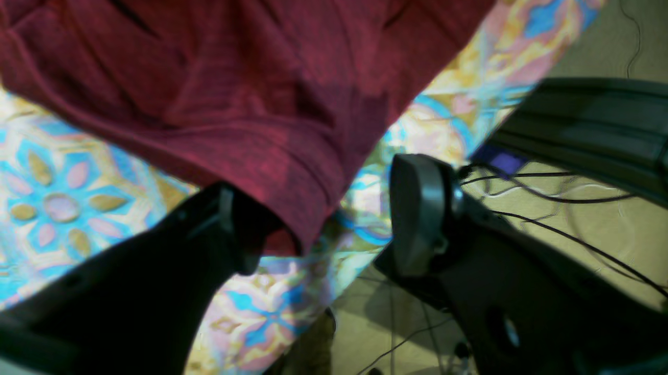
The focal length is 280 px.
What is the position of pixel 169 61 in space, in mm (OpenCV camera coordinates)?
(-79, -60, 131)

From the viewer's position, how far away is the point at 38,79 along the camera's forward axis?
12.2 cm

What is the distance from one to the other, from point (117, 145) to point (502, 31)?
198 millimetres

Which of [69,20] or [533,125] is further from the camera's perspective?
[533,125]

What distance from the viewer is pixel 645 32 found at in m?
0.780

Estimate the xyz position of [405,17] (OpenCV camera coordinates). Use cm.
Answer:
(2.9, -7.6, 12.4)

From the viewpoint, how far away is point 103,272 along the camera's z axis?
0.185 ft

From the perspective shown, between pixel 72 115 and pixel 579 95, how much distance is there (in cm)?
34.0

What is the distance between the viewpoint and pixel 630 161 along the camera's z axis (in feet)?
0.612

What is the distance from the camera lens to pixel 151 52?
12.9 cm

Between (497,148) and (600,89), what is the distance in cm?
12.3

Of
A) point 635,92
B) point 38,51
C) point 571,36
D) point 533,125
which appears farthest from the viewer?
point 533,125

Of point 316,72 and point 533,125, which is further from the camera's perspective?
point 533,125

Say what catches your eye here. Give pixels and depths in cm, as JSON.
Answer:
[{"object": "t-shirt", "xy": [250, 104], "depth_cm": 12.5}]

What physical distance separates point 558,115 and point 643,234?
1299mm

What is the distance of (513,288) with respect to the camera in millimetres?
65

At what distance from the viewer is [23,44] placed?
118 mm

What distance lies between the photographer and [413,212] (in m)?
0.088
